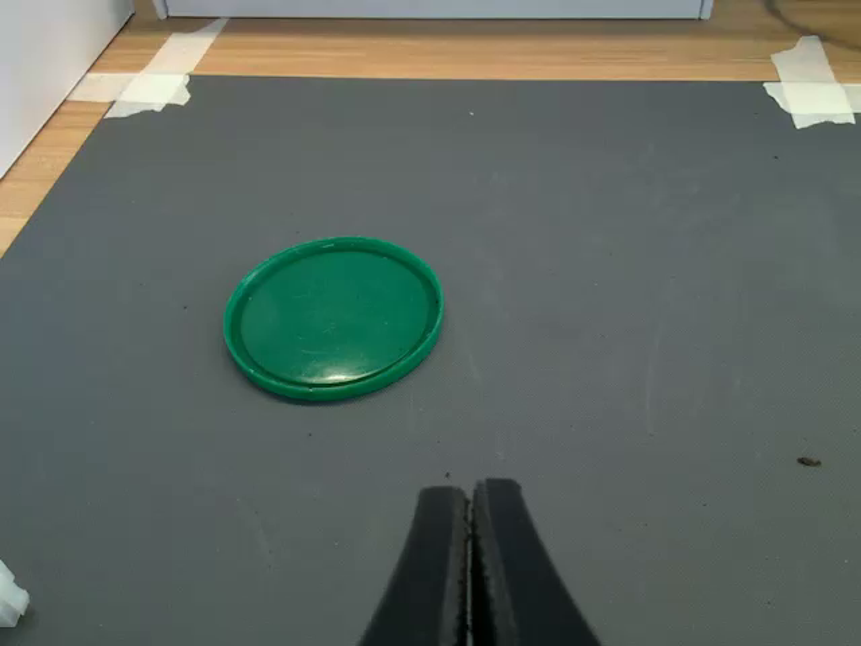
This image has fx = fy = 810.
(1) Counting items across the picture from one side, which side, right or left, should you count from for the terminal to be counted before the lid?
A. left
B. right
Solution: A. left
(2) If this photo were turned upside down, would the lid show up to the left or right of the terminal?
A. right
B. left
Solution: B. left
